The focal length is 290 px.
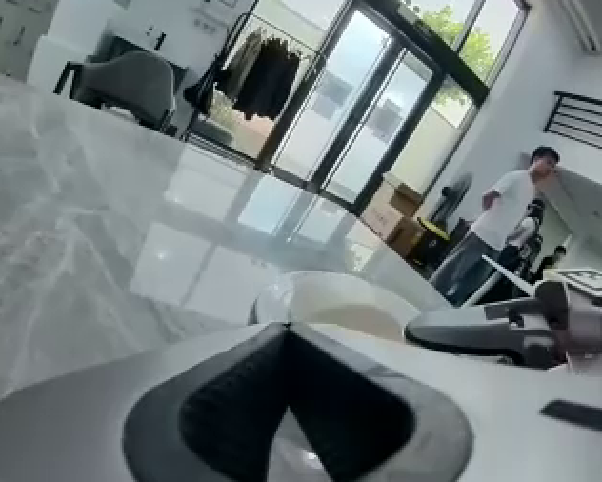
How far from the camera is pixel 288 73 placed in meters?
2.445

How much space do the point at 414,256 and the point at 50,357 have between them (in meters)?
3.981

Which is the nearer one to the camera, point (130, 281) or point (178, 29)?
point (130, 281)

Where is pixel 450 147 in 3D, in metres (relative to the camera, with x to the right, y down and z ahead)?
(2.324, -1.363, 4.027)

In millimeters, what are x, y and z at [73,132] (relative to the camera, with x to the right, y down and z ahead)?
(-272, -120, 269)

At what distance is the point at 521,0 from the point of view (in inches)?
116.31

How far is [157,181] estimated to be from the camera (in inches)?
11.72

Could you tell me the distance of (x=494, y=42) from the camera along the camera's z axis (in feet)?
10.726

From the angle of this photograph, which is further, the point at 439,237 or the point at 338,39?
the point at 439,237

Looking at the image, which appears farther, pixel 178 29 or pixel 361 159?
pixel 361 159

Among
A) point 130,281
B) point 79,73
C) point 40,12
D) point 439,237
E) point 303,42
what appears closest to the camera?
point 130,281

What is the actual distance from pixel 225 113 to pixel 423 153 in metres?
2.859

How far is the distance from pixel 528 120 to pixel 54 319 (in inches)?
223.32

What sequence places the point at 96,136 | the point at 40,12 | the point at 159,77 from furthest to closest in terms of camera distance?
the point at 40,12 → the point at 159,77 → the point at 96,136

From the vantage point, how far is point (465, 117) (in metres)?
3.819

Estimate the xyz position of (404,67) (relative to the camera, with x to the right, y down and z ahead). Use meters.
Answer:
(1.388, -2.191, 3.201)

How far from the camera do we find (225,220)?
0.323 metres

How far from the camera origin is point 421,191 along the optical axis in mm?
4295

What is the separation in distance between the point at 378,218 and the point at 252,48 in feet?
8.306

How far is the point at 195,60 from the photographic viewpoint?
2.337m

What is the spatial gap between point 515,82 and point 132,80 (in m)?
4.931

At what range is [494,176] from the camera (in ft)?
13.600

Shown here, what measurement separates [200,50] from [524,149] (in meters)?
5.121
